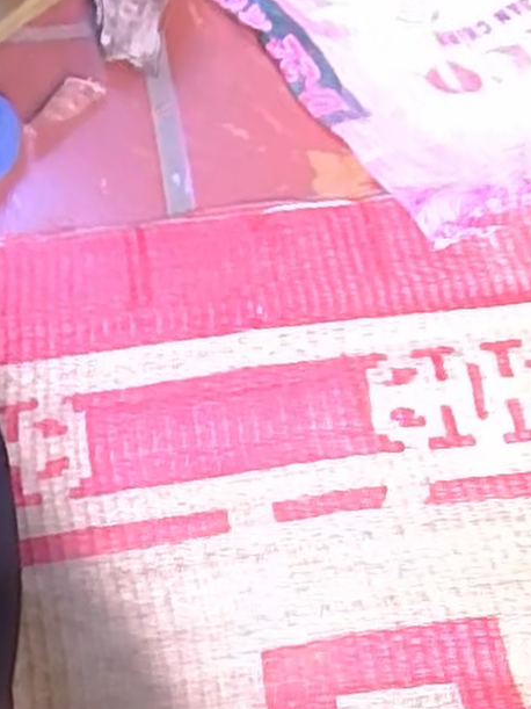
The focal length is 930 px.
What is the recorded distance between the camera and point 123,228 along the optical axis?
72.7 cm

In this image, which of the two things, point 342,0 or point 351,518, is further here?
point 342,0

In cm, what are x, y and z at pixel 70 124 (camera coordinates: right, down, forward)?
(-16.1, -18.4, 78.4)

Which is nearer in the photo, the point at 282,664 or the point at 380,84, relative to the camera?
the point at 282,664

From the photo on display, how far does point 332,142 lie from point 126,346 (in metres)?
0.257

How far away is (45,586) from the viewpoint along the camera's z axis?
0.542m

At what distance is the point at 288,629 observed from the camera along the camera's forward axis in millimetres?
532

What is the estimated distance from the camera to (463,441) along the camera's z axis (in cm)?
60.8

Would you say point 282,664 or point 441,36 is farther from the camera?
point 441,36

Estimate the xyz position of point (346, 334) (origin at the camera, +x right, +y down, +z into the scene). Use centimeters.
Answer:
(5.6, -1.2, 66.1)

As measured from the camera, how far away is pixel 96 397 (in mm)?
622

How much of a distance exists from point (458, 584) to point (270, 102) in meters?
0.446

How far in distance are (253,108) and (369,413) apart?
1.053ft

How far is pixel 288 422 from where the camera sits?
0.615 meters

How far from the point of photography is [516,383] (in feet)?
2.072

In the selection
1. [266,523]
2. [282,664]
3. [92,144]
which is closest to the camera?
[282,664]

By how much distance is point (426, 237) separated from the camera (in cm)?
71.3

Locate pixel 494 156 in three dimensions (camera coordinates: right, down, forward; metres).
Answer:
(0.176, -0.150, 0.758)

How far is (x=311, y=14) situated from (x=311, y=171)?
0.200 meters

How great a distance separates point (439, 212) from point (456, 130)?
3.82 inches

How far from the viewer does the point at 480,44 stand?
0.849 metres

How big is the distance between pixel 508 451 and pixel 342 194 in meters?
0.254

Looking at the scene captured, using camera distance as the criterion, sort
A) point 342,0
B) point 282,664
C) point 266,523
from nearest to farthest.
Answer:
point 282,664, point 266,523, point 342,0
